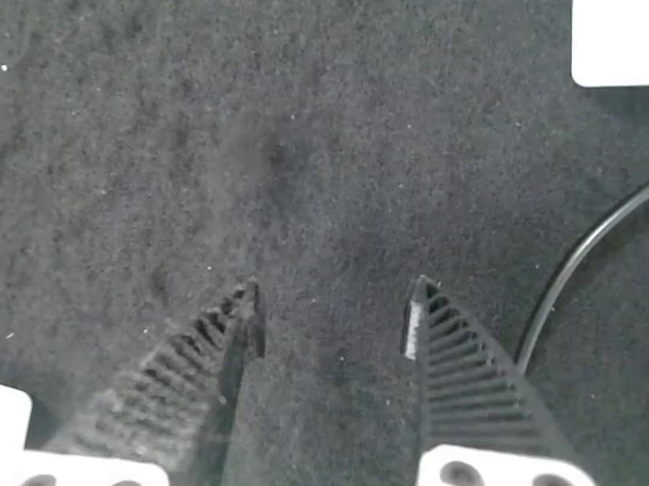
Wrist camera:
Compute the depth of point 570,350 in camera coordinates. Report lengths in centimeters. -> It's roughly 14.7cm from the lens.
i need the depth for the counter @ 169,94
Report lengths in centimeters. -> I'd say 14.9cm.
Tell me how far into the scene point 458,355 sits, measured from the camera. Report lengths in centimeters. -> Depth: 10.4cm.
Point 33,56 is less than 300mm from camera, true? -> yes
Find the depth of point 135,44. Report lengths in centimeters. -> Approximately 14.8cm.
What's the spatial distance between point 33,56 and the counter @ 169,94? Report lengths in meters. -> I get 0.041m.
